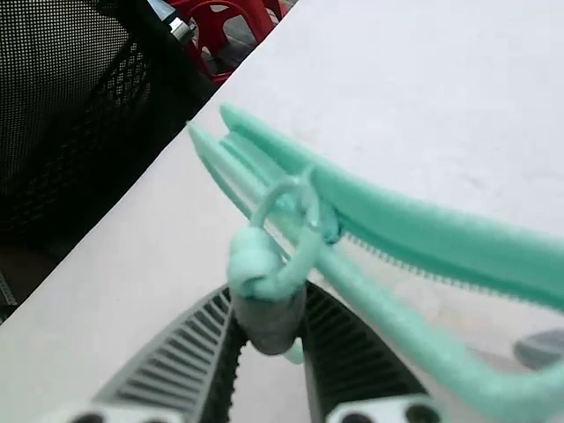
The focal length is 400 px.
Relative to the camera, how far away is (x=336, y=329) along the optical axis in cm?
10.2

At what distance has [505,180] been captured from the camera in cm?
29.5

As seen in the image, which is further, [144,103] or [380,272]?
[144,103]

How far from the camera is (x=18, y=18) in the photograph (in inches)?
21.46

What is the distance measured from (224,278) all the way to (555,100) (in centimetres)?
29.9

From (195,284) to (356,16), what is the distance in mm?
316

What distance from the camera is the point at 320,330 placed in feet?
0.336

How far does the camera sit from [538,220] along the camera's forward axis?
27.6 centimetres

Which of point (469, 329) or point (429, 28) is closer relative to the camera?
point (469, 329)

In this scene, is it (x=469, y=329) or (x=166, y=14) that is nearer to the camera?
(x=469, y=329)

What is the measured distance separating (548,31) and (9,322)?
1.864 ft

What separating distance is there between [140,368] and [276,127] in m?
0.327

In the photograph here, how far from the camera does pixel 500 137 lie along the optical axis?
311 millimetres

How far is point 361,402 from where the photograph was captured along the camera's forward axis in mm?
79

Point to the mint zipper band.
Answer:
(423, 229)

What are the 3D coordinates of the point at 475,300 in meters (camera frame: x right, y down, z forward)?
(0.129, 0.059, 0.268)

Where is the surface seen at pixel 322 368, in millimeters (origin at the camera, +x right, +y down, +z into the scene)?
(9, 35, 89)

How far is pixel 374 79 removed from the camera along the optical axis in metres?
0.375

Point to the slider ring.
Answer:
(295, 201)
